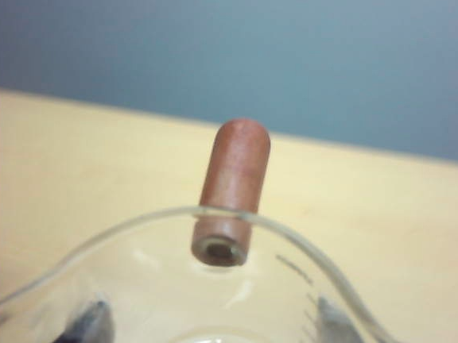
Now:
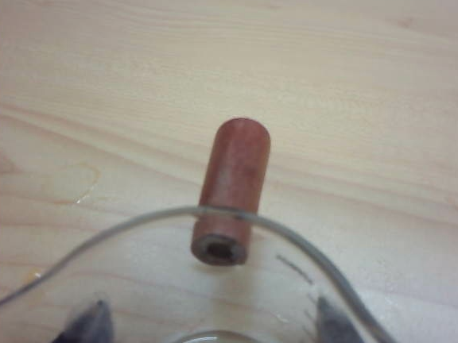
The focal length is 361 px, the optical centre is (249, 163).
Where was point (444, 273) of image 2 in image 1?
out of view
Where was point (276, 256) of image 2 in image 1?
moved
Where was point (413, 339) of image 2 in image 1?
out of view
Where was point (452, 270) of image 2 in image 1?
out of view
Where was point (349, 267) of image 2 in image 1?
out of view
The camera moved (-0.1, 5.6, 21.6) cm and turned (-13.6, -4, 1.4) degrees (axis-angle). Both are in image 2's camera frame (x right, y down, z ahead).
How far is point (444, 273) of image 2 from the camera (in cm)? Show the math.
Same point in image 1: out of view, so can't triangulate
Estimated depth ~ 12.2 cm
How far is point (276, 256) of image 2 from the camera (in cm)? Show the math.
Same point in image 1: it moved, so can't triangulate
Estimated depth ~ 12.7 cm
